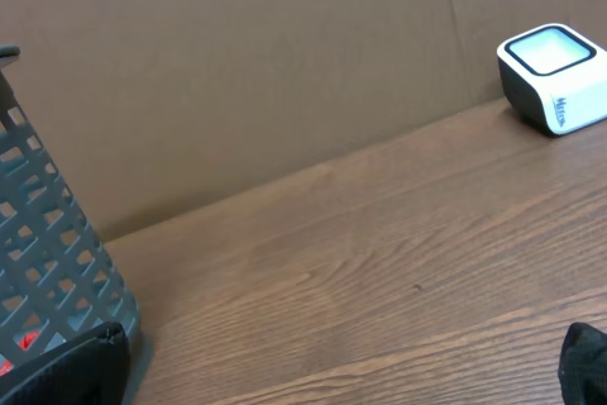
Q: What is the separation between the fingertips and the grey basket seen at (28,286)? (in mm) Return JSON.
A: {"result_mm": 268}
